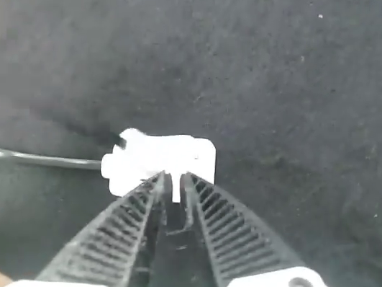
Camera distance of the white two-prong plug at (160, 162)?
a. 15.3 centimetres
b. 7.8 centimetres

a

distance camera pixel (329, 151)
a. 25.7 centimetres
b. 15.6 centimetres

b

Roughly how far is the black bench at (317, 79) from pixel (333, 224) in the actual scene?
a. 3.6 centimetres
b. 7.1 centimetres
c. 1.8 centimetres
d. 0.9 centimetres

b

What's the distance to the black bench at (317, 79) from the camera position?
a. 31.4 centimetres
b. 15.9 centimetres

b

